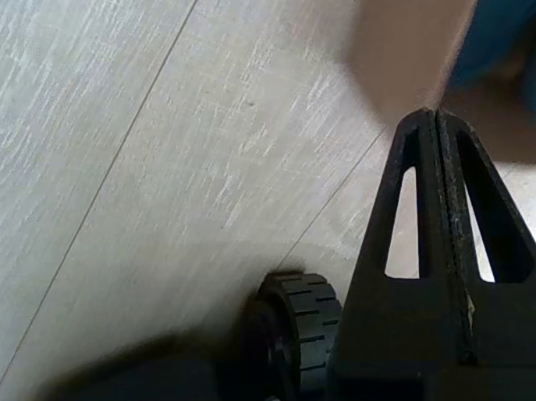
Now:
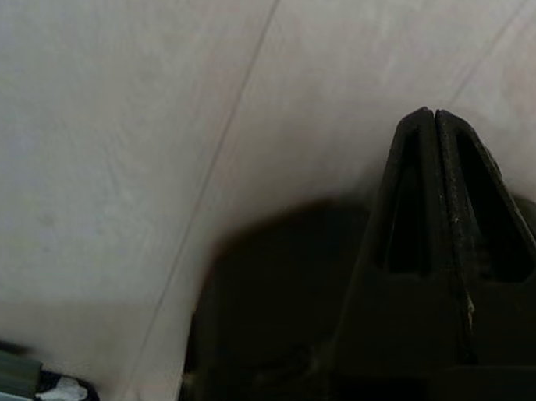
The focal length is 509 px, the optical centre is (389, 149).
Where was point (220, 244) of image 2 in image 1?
[45, 389]
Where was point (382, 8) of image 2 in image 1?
[225, 165]
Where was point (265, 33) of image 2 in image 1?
[100, 190]
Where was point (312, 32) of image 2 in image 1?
[152, 187]
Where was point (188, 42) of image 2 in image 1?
[9, 201]
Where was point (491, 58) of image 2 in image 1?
[337, 201]
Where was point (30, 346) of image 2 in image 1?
out of view
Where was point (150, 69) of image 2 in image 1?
out of view
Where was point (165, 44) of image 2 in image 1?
out of view
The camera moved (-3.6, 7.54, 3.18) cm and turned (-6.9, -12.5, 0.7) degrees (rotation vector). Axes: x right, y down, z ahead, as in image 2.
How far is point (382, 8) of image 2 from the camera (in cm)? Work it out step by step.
Same point in image 1: (225, 165)
Lens distortion: small
Corrected for the turn = (225, 165) rotated by (6.9, 12.5, -0.7) degrees = (341, 105)
Shift in y = 105 − 8 = 97 px
Pixels from centre = 105 − 149 = -44 px
Depth = (focal length × move down − pixels from centre × move ahead) ÷ shift = (509 × 7.54 − (-44) × 3.18) ÷ 97 = (3837.86 − (-139.92)) ÷ 97 = 3977.78 ÷ 97 = 41.0 cm
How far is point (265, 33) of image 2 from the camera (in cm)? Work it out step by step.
Same point in image 1: (100, 190)
Lens distortion: small
Corrected for the turn = (100, 190) rotated by (6.9, 12.5, -0.7) degrees = (233, 130)
Shift in y = 130 − 33 = 97 px
Pixels from centre = 130 − 149 = -19 px
Depth = (focal length × move down − pixels from centre × move ahead) ÷ shift = (509 × 7.54 − (-19) × 3.18) ÷ 97 = (3837.86 − (-60.42)) ÷ 97 = 3898.28 ÷ 97 = 40.2 cm
